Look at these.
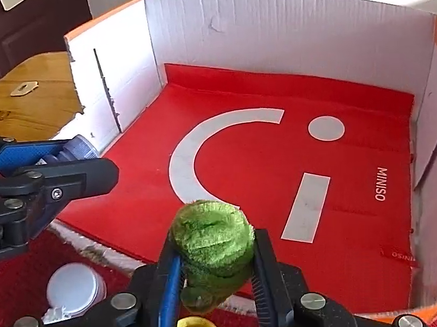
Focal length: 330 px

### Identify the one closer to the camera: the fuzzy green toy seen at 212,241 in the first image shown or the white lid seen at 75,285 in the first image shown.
The fuzzy green toy.

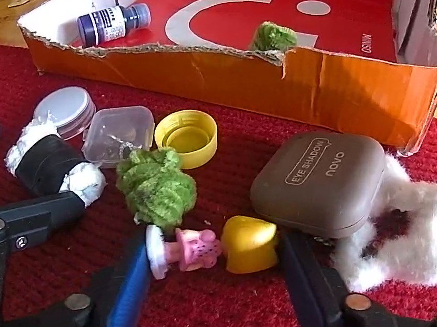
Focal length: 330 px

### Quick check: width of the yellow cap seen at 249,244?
About 2.0 cm.

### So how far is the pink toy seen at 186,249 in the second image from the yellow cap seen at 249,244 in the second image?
About 2.2 cm.

